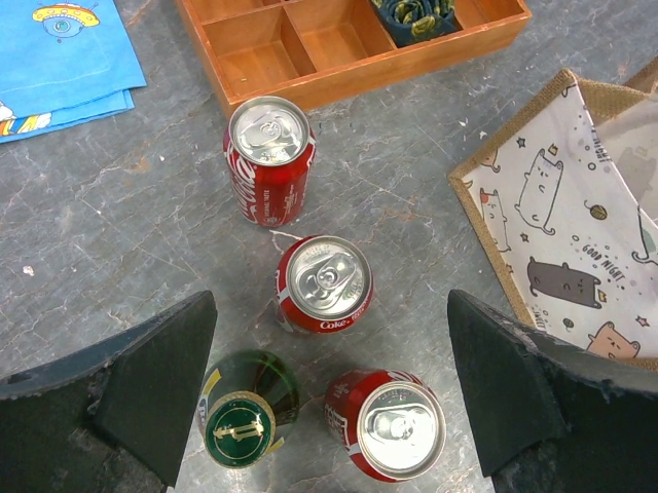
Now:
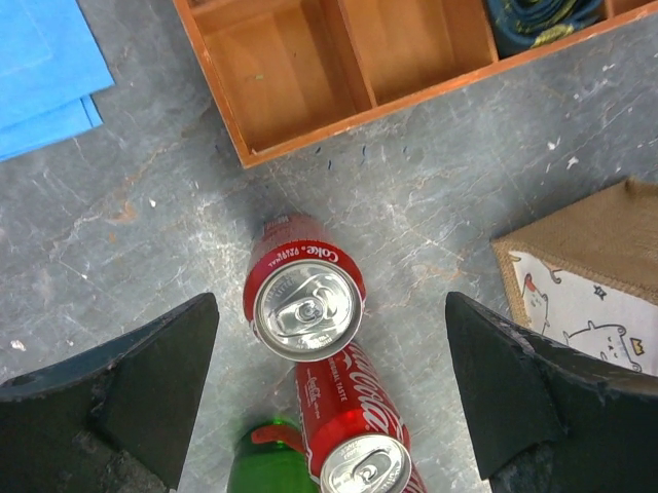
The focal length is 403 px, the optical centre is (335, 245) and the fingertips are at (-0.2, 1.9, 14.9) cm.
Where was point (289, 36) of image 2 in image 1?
[263, 59]
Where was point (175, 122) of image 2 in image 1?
[184, 107]
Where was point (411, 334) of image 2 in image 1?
[380, 269]
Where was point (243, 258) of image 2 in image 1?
[228, 200]
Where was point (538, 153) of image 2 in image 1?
[453, 128]
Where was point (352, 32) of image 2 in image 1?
[302, 39]
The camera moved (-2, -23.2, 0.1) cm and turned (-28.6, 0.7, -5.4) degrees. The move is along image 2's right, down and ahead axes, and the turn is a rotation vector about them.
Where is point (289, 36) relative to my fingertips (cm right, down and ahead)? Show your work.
In image 1: (263, 59)
Lens distortion: small
Corrected for the turn = (263, 59) rotated by (28.6, -0.7, 5.4) degrees = (259, -310)
Shift in y = -310 - 36 = -346 px
Pixels from centre = -310 - 245 = -555 px
Depth = (focal length × move down - pixels from centre × move ahead) / shift = (403 × (-23.2) - (-555) × 0.1) / (-346) = (-9349.6 - (-55.5)) / (-346) = -9294.1 / (-346) = 26.9 cm
Right of the camera ≈ -3.1 cm
Down from the camera ≈ -14.2 cm
Offset = (right, down, depth) - fingertips = (-3.1, -14.2, 26.9) - (-0.2, 1.9, 14.9) = (-2.9, -16.1, 12.0) cm
Between the fingers? no
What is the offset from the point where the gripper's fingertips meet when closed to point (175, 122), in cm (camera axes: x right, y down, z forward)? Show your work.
In image 1: (184, 107)
Lens distortion: small
Corrected for the turn = (184, 107) rotated by (28.6, -0.7, 5.4) degrees = (146, -221)
Shift in y = -221 - 122 = -343 px
Pixels from centre = -221 - 245 = -466 px
Depth = (focal length × move down - pixels from centre × move ahead) / shift = (403 × (-23.2) - (-466) × 0.1) / (-343) = (-9349.6 - (-46.6)) / (-343) = -9303 / (-343) = 27.1 cm
Right of the camera ≈ -10.9 cm
Down from the camera ≈ -8.4 cm
Offset = (right, down, depth) - fingertips = (-10.9, -8.4, 27.1) - (-0.2, 1.9, 14.9) = (-10.7, -10.3, 12.2) cm
Between the fingers? no
